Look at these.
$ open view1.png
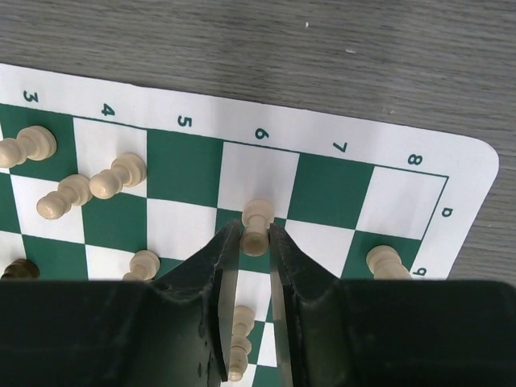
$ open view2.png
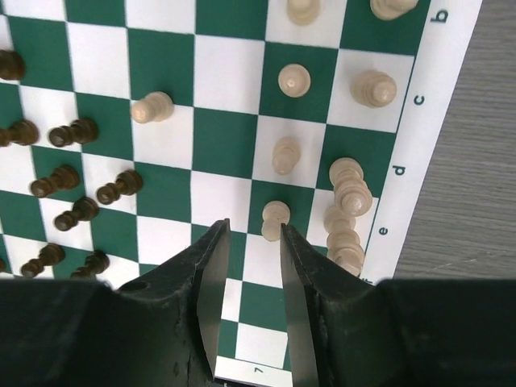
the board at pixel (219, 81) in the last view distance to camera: 16.9 cm.
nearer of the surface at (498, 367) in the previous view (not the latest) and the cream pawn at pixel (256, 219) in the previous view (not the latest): The surface at (498, 367) in the previous view (not the latest).
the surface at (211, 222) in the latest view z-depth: 20.1 cm.
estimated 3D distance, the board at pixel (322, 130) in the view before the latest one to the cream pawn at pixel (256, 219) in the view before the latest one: 5.2 cm.
